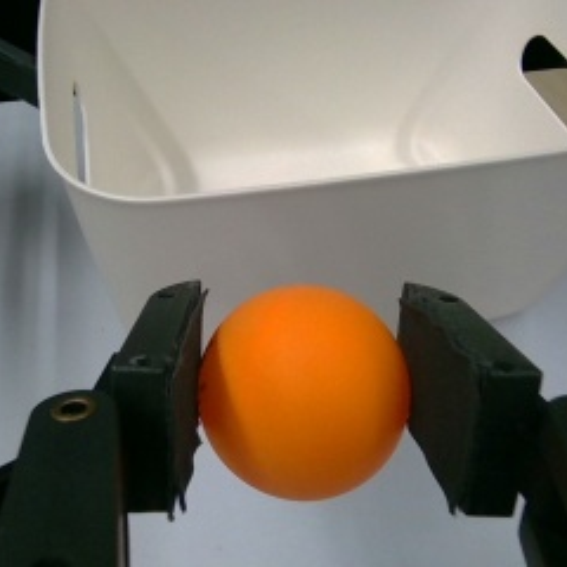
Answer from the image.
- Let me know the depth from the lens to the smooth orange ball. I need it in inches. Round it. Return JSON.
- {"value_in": 3}
